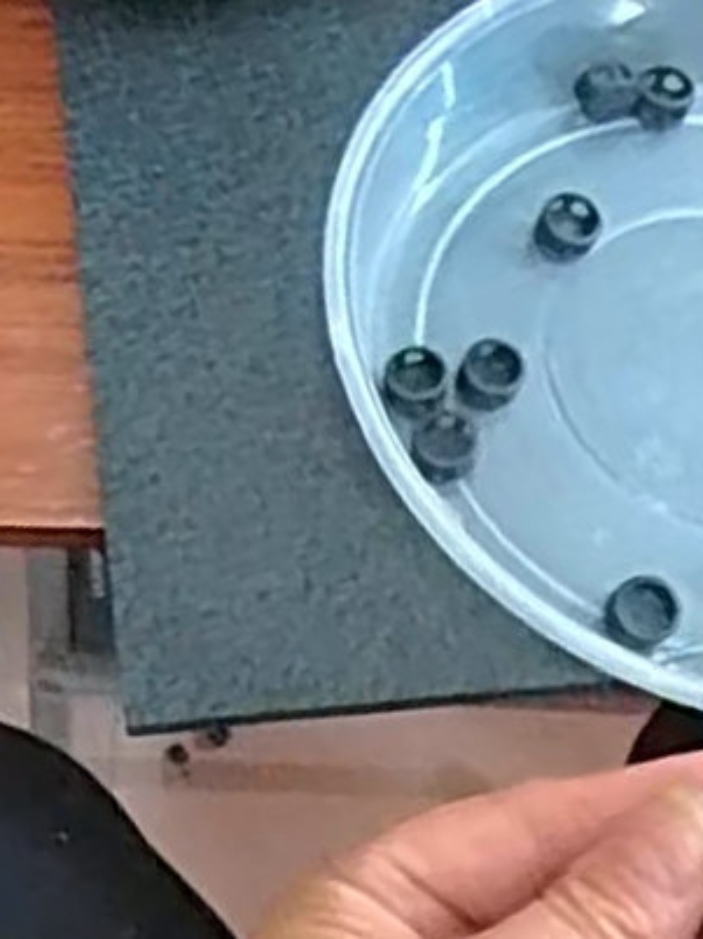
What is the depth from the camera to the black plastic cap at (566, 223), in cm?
47.6
